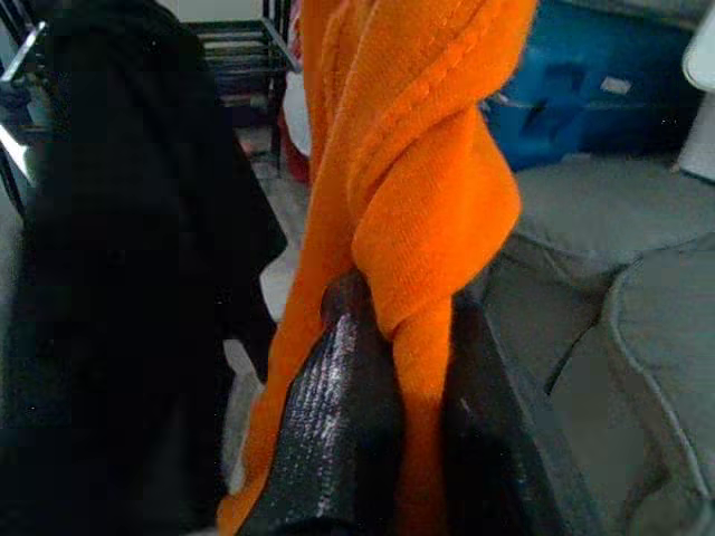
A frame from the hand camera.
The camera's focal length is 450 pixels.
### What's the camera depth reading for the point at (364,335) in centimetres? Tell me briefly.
Around 6.3 cm.

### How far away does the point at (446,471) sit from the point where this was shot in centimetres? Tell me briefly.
About 6.3 cm from the camera.

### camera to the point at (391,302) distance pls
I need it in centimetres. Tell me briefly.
About 6.5 cm from the camera.

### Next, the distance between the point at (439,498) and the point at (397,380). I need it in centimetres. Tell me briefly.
Close to 1.8 cm.

